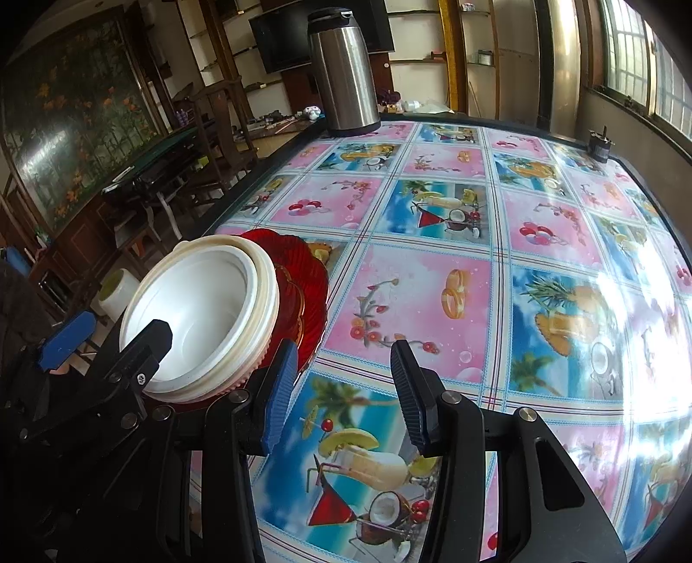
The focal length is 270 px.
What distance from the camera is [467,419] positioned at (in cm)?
6.4

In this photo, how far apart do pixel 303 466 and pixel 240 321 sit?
108 millimetres

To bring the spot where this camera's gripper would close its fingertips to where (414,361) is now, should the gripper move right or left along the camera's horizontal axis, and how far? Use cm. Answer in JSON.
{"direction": "right", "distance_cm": 2.6}

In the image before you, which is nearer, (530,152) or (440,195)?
(440,195)

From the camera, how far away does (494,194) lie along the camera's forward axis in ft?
0.98

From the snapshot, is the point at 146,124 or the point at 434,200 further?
the point at 146,124

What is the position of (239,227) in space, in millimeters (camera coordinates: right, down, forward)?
(-145, -78, 349)

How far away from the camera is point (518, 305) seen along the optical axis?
197mm

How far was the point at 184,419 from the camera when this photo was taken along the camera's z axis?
0.07 metres

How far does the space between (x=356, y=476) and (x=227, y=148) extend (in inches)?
61.13

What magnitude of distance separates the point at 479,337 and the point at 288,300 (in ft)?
0.51

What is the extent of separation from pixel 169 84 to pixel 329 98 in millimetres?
3405

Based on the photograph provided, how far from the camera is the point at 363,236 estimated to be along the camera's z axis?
290 mm

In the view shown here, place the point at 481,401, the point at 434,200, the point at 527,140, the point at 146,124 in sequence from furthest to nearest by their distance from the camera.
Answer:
the point at 146,124 > the point at 527,140 > the point at 434,200 > the point at 481,401

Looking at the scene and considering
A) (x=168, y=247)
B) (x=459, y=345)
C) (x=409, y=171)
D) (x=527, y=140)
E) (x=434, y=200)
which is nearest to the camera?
(x=459, y=345)

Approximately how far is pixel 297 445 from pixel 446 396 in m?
0.13

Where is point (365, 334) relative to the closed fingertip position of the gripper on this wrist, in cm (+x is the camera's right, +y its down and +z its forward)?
(1.7, 0.5, 8.3)

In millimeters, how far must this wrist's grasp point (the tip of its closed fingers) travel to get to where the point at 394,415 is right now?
74

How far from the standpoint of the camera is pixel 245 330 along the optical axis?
0.507 ft

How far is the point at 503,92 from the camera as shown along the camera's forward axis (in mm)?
1417

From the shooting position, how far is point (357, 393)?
0.18 metres

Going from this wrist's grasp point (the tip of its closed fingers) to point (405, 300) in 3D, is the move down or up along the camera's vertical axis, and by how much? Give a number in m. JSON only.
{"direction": "up", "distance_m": 0.022}

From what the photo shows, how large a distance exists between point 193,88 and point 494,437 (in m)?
3.77

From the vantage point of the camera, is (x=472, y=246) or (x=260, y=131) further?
(x=260, y=131)

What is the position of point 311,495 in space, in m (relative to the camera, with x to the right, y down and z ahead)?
(-0.021, 0.141, 0.136)

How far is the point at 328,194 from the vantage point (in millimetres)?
366

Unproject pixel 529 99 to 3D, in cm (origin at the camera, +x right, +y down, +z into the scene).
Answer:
(149.9, -147.2, 136.0)
